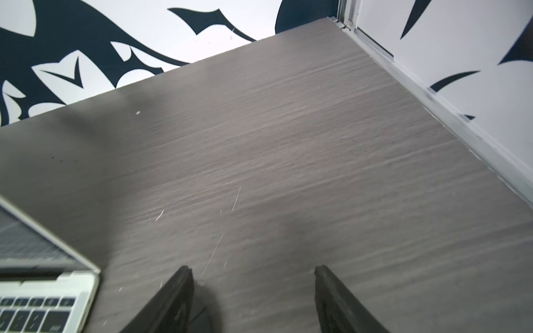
Question: What's the approach distance from the fingertips to the laptop at pixel column 48, row 278? [metres] Digits only.
Answer: 0.060

Question: Relative to my gripper, is the laptop at pixel column 48, row 278 on the left or the right?
Answer: left

